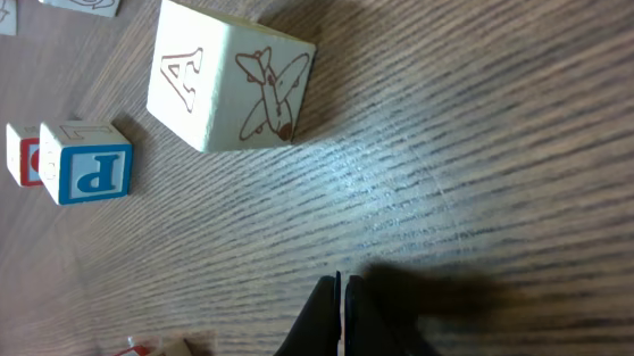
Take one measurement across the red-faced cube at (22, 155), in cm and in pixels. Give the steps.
Real size ≈ 3.3 cm
Opposite edges: (21, 127), (25, 186)
Size in the image = sqrt((25 - 21)^2 + (186 - 127)^2) = 59 px
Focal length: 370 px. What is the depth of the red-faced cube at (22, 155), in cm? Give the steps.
Depth = focal length * real size / size in the image = 370 * 3.3 / 59 = 20.7 cm
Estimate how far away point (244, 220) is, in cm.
12.5
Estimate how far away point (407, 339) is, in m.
0.089
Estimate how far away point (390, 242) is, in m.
0.090
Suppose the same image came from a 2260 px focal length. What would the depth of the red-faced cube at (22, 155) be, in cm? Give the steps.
Depth = focal length * real size / size in the image = 2260 * 3.3 / 59 = 126.4 cm
